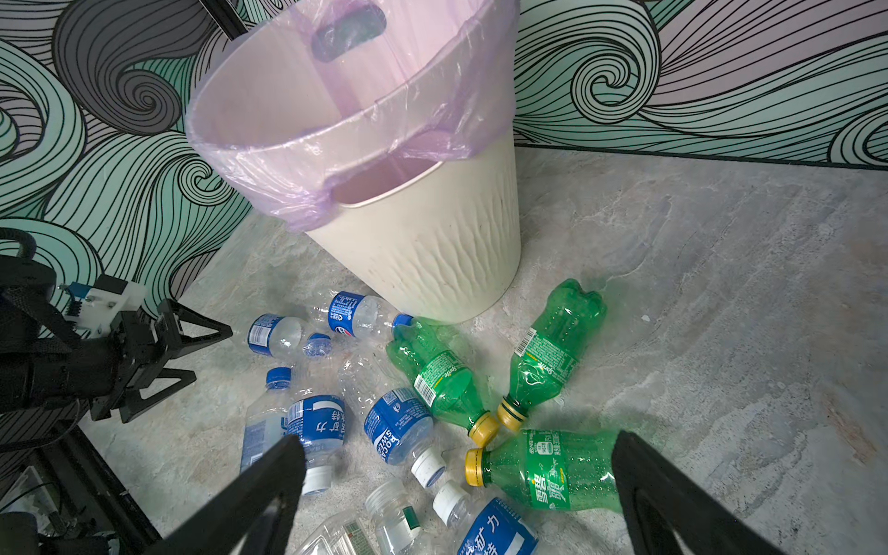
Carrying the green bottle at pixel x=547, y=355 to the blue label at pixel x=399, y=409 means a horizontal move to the left in the frame.
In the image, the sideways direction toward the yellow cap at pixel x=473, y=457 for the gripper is right.
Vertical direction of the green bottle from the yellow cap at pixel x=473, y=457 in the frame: up
